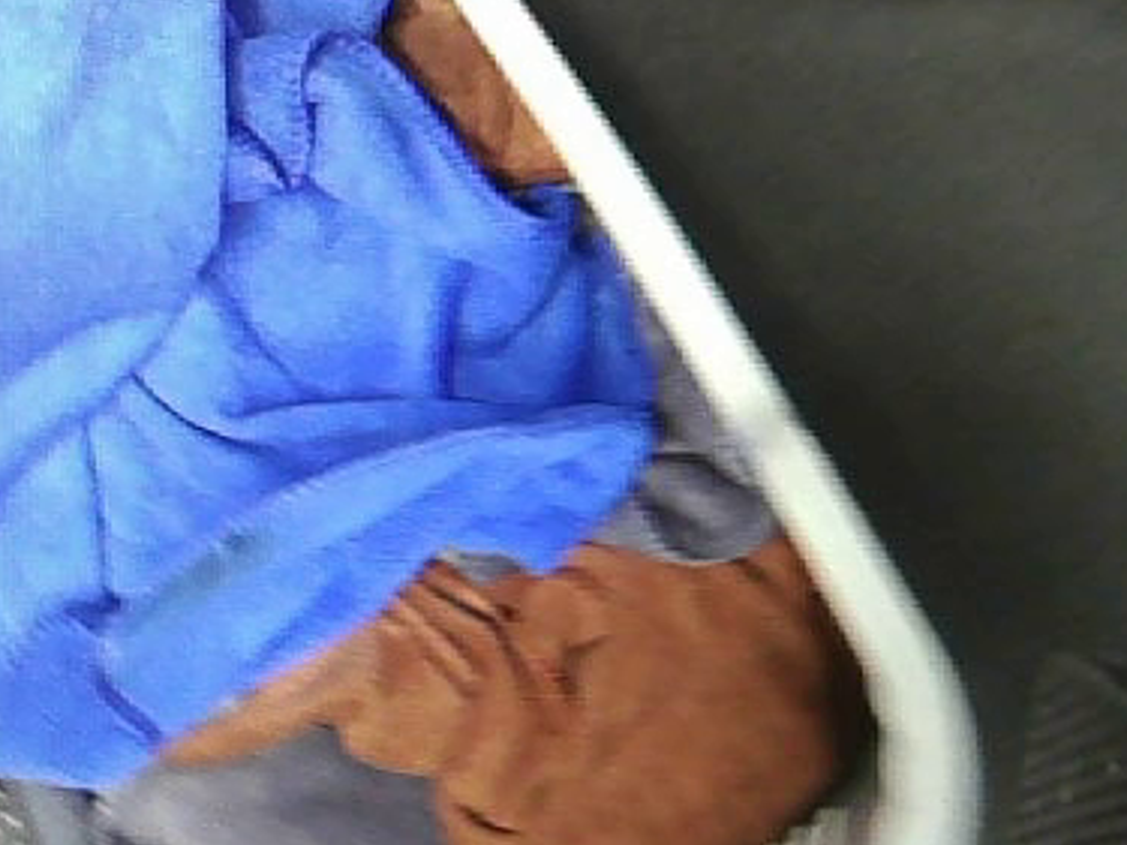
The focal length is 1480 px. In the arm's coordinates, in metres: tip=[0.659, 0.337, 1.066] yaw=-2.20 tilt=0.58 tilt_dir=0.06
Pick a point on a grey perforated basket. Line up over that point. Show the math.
Grey perforated basket: at (809, 521)
Going straight down, the gripper lands at: (858, 570)
Gap right in the picture ≈ 0.008 m, ignoring height (the point only appears left of the landing spot because of the viewpoint)
Gap up in the picture ≈ 0.017 m
Picture right, in the arm's axes = (cos(yaw), sin(yaw)) = (cos(-2.20), sin(-2.20)) = (-0.589, -0.808)
Picture up, in the arm's axes = (-sin(yaw), cos(yaw)) = (0.808, -0.589)
Move = gap right · picture right + gap up · picture up = 0.008 · (-0.589, -0.808) + 0.017 · (0.808, -0.589) = (0.009, -0.016) m
Goal = tip + move = (0.659, 0.337) + (0.009, -0.016) = (0.668, 0.321) m
Distance to move = √(0.009² + (-0.016)²) = 0.018 m
Lined up to begin with (within 0.02 m)? 0.018 < 0.02, so yes
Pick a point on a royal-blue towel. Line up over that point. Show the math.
Royal-blue towel: at (190, 293)
Going straight down, the gripper lands at: (858, 570)
Gap right in the picture ≈ -0.174 m
Gap up in the picture ≈ 0.075 m
Picture right, in the arm's axes = (cos(yaw), sin(yaw)) = (cos(-2.20), sin(-2.20)) = (-0.589, -0.808)
Picture up, in the arm's axes = (-sin(yaw), cos(yaw)) = (0.808, -0.589)
Move = gap right · picture right + gap up · picture up = -0.174 · (-0.589, -0.808) + 0.075 · (0.808, -0.589) = (0.163, 0.096) m
Goal = tip + move = (0.659, 0.337) + (0.163, 0.096) = (0.822, 0.433) m
Distance to move = √(0.163² + 0.096²) = 0.189 m
Lined up to begin with (within 0.02 m)? 0.189 ≥ 0.02, so no
